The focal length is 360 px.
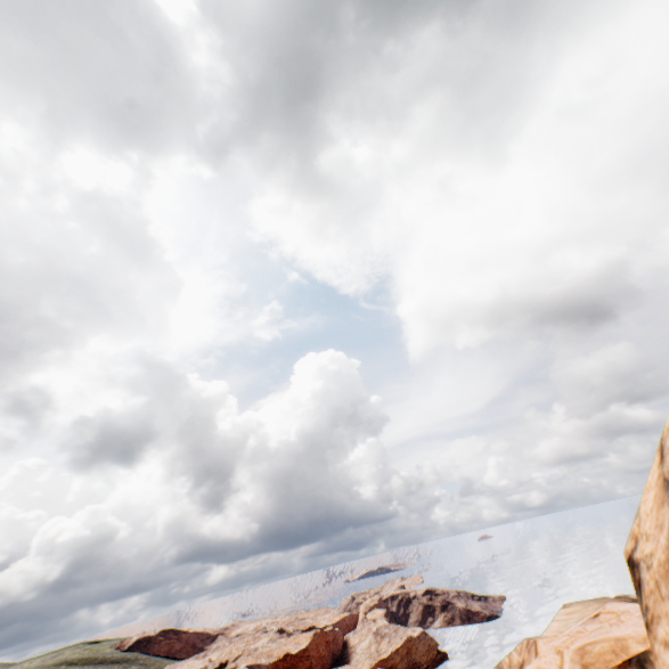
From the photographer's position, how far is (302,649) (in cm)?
7597

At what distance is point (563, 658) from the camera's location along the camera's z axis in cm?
858

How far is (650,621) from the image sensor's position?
15.5 feet

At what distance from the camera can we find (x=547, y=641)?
33.8 feet

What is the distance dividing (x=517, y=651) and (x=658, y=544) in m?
10.1

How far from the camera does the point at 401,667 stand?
73773 mm

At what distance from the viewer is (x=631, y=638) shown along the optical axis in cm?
793

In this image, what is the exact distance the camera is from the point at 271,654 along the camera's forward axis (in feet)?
256

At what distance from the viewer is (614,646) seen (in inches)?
315

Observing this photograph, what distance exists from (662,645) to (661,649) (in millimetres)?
54

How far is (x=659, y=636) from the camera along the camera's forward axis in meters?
4.44

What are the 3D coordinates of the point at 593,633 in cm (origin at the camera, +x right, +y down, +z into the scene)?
(668, 770, 899)

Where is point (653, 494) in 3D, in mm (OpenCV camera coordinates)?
(4780, 2394, 5252)

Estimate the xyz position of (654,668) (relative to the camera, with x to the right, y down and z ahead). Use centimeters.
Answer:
(413, 430, 445)
